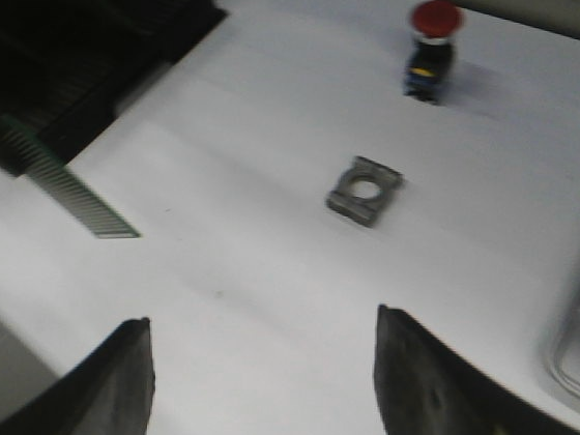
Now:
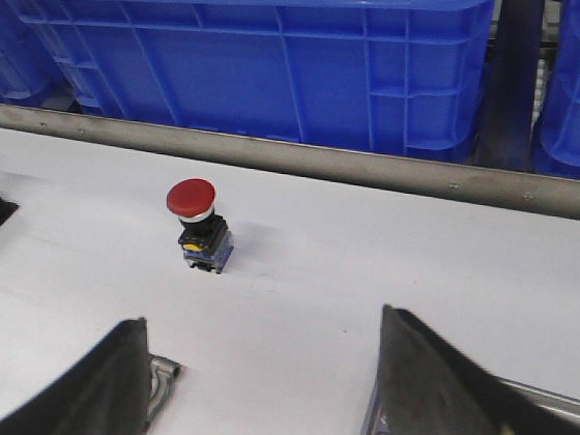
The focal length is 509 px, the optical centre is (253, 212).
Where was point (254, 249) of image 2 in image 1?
[472, 88]
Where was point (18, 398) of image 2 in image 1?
[248, 178]
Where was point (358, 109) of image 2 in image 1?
out of view
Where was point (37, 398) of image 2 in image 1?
on the gripper
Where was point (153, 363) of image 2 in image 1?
[379, 169]
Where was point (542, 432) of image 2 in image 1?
on the gripper
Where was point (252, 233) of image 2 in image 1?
[471, 73]
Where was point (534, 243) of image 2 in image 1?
out of view
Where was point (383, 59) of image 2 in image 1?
out of view
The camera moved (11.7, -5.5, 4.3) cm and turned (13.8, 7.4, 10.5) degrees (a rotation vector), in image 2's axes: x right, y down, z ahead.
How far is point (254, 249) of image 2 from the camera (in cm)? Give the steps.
Same point in image 1: (472, 88)
Lens distortion: small
With the camera's turn undone = (472, 88) rotated by (-13.8, -7.4, -10.5) degrees = (379, 186)
Shift in x = 379 - 254 = 125 px
Pixels from centre = 379 - 253 = 126 px
Depth = (focal length · move right - pixels from centre · move ahead) / shift = (509 · 11.7 - 126 · 4.3) / 125 = (5955.3 - 541.8) / 125 = 5413.5 / 125 = 43.3 cm
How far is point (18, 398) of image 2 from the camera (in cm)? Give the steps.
Same point in image 1: (248, 178)
Lens distortion: small
With the camera's turn undone = (248, 178) rotated by (-13.8, -7.4, -10.5) degrees = (186, 309)
Shift in x = 186 - 18 = 168 px
Pixels from centre = 186 - 253 = -67 px
Depth = (focal length · move right - pixels from centre · move ahead) / shift = (509 · 11.7 - (-67) · 4.3) / 168 = (5955.3 - (-288.1)) / 168 = 6243.4 / 168 = 37.2 cm
